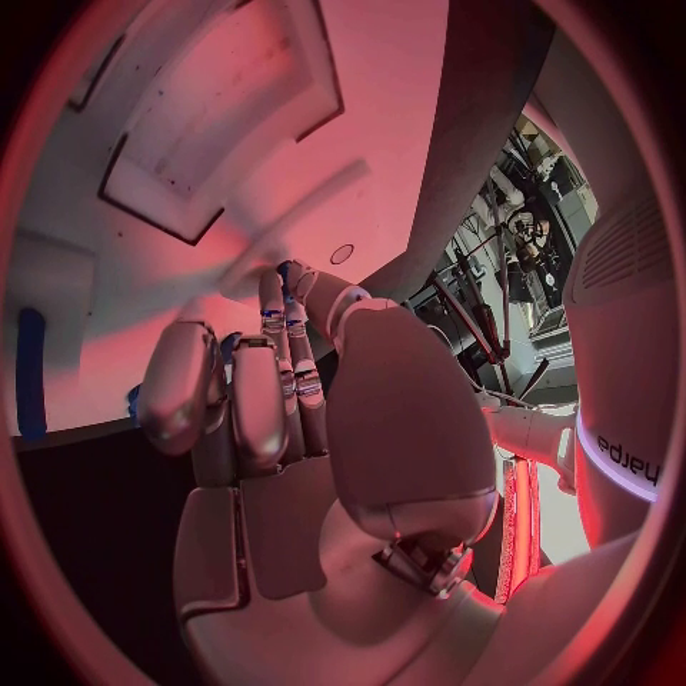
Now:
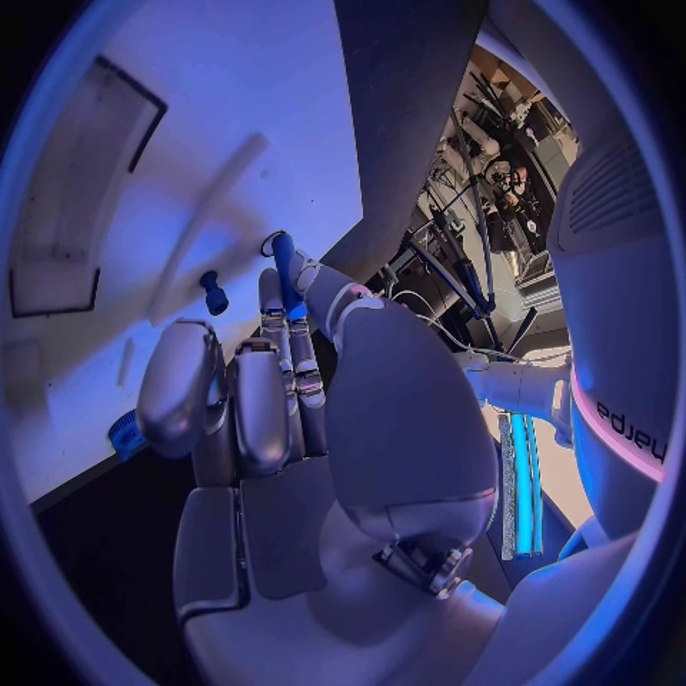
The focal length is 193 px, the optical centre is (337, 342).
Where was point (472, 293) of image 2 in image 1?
[488, 337]
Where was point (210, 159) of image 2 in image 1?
[328, 167]
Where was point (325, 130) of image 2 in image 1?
[403, 173]
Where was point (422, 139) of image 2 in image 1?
[464, 190]
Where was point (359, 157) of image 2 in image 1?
[418, 199]
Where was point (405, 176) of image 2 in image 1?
[445, 220]
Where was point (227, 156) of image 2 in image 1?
[339, 170]
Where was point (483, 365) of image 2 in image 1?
[495, 407]
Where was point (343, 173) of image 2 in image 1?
[404, 209]
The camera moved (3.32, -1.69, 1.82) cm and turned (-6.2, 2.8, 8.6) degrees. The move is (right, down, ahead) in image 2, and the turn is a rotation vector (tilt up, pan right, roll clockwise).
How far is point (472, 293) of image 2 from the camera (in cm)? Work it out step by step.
In image 1: (488, 337)
Lens distortion: too large to triangulate
Depth by eye ≈ 58.7 cm
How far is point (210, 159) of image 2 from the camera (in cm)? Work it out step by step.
In image 1: (328, 167)
Lens distortion: too large to triangulate
Depth by eye ≈ 5.6 cm
